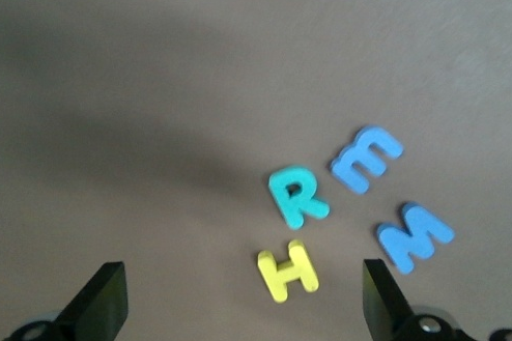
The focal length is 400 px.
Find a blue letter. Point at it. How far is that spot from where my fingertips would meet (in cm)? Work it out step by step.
Where the fingertips would meet: at (245, 265), depth ≈ 16.4 cm
Blue letter: at (399, 243), depth ≈ 23.7 cm
Forward = object depth - fingertip depth = 23.7 - 16.4 = 7.3 cm
Right of the fingertips ≈ 8.7 cm
Down from the fingertips ≈ 1.4 cm
Straight-line distance = √(forward² + right² + down²) = √(7.3² + 8.7² + 1.4²) = 11.4 cm
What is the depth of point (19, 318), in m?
0.268
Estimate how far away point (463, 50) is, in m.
0.218
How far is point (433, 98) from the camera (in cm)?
22.4
